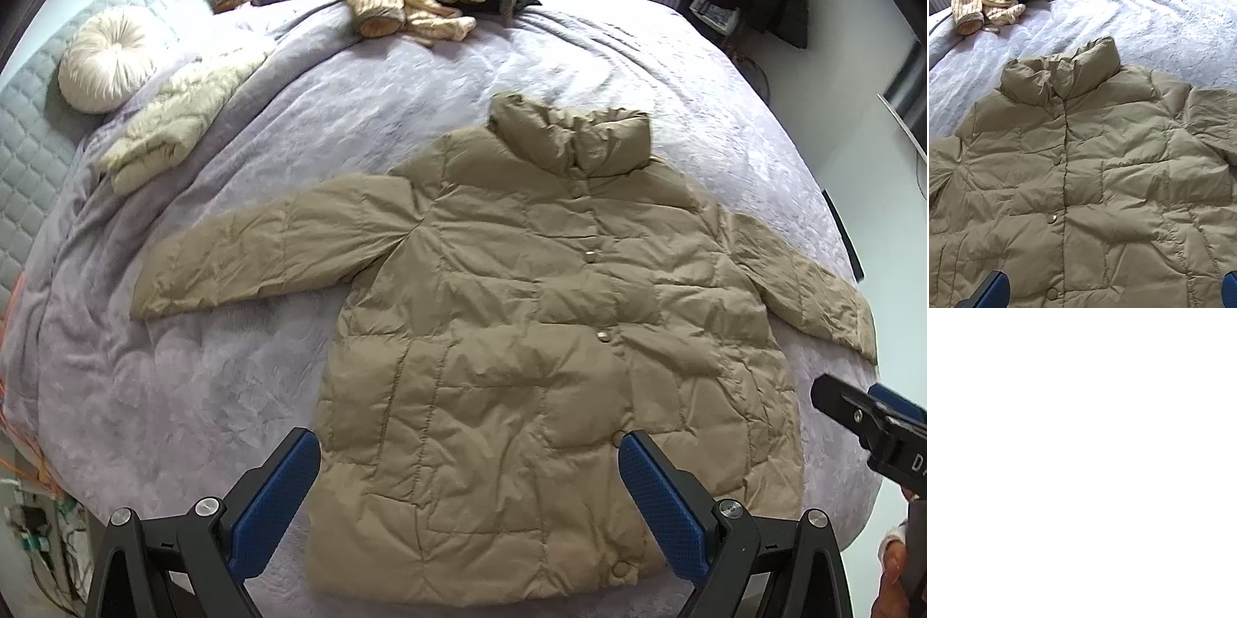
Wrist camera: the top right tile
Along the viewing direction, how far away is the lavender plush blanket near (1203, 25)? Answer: 540 millimetres.
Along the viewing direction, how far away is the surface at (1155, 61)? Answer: 492 millimetres.
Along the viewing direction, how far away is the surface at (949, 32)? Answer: 760 millimetres.
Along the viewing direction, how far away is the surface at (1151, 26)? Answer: 563 millimetres.
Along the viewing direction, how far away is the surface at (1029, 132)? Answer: 442 millimetres.
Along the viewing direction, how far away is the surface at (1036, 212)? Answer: 338 millimetres.
